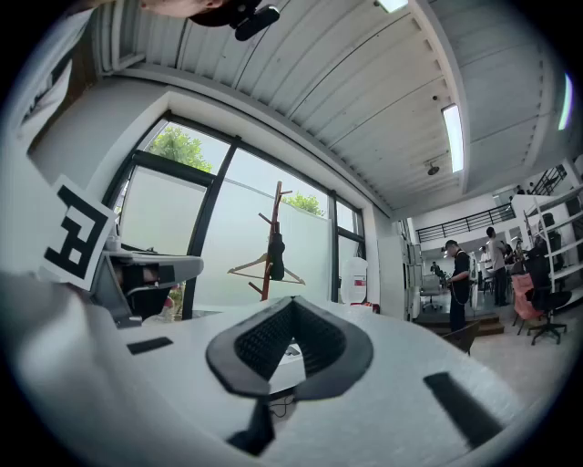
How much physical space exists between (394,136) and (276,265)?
2.165 metres

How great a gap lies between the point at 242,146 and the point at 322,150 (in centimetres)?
105.5

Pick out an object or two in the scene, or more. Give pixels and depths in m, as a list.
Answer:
- umbrella (274,257): 0.696 m

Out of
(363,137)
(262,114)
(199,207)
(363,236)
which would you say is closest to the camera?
(199,207)

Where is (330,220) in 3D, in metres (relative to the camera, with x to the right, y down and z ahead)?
(0.575, -0.147, 2.091)

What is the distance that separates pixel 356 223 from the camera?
8.645 ft

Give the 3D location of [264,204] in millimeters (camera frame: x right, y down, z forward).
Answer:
(-327, -285, 1534)

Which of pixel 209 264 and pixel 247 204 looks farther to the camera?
pixel 247 204

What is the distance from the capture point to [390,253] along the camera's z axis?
201.1 cm

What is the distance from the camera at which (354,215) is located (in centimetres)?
268.7

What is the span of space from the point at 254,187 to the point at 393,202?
10.107ft

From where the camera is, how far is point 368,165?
1.980 meters

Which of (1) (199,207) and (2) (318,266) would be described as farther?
(2) (318,266)

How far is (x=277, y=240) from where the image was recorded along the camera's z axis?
727 millimetres

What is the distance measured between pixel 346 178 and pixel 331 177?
1.021ft

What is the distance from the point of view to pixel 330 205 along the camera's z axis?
220.3cm

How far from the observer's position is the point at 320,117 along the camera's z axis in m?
1.392

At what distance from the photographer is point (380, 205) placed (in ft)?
8.871
